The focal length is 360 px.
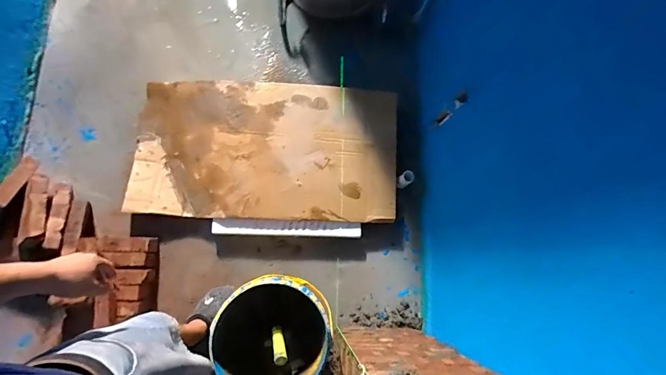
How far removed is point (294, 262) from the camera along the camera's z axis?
135.2 centimetres

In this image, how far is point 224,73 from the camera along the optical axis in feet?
4.871

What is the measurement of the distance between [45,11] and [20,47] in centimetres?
17.5

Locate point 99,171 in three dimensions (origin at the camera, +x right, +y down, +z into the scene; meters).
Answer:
(-0.839, -0.057, 1.309)

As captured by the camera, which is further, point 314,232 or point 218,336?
point 314,232

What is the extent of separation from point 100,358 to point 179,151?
955mm

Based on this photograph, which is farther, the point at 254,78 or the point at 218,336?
the point at 254,78

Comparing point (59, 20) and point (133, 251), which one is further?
point (59, 20)

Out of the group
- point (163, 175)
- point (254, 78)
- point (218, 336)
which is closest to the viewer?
point (218, 336)

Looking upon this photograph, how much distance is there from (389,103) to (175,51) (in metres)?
0.868

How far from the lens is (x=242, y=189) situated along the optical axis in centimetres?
128.3

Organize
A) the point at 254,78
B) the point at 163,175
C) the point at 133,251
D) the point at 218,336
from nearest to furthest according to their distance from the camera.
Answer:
the point at 218,336, the point at 133,251, the point at 163,175, the point at 254,78

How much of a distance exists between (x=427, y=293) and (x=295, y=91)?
88.1 centimetres

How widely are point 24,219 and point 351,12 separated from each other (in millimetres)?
1314

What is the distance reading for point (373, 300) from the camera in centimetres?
134.2

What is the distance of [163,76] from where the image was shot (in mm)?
1486

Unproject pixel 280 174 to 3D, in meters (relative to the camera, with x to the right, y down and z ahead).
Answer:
(-0.189, -0.046, 1.311)

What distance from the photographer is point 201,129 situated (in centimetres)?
135.3

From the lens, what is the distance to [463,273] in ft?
3.839

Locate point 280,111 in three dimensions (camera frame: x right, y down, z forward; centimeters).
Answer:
(-19.4, -28.4, 135.6)

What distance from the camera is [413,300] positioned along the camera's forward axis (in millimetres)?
1355

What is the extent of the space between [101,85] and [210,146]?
0.550 meters

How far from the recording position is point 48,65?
1.341 meters
